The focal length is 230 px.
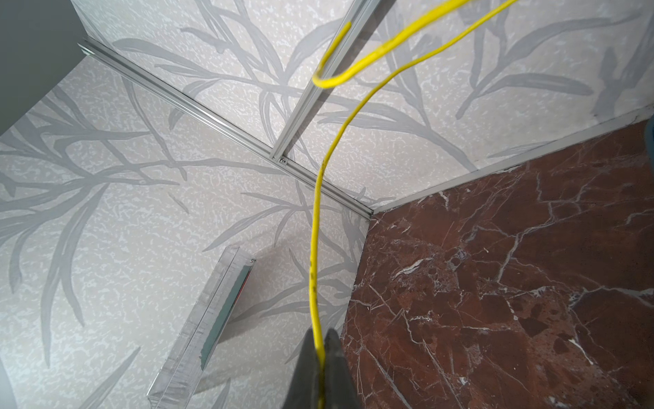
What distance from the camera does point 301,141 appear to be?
0.68m

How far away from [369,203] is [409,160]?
0.28 meters

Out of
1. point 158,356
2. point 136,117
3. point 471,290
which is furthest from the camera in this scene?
point 136,117

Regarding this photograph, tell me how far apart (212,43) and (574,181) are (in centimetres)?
69.6

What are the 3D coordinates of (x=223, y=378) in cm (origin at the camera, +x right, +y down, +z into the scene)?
(-26.8, 41.8, 58.7)

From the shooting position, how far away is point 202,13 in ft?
1.46

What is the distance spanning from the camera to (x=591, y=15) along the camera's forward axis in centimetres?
29.5

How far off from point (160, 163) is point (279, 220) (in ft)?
1.19

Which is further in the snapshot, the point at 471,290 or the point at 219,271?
the point at 219,271

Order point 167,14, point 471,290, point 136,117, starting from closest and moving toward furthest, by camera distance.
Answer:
point 471,290
point 167,14
point 136,117

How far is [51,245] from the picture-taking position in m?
0.49

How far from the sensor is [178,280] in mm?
588

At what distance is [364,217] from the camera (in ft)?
2.92

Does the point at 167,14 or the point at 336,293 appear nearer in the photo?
the point at 167,14

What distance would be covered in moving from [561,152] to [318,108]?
0.46m

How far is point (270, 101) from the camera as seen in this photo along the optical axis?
0.58 meters

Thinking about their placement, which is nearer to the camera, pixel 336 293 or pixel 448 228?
pixel 448 228

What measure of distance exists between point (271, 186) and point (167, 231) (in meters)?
0.31

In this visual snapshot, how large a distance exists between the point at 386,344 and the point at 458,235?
0.890 ft

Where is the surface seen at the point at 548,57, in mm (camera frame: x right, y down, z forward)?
(311, -193, 342)

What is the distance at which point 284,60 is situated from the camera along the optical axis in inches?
18.71

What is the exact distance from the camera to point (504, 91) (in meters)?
0.40

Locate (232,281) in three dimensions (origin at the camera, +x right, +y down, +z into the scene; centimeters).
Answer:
(-24.1, 18.3, 58.1)
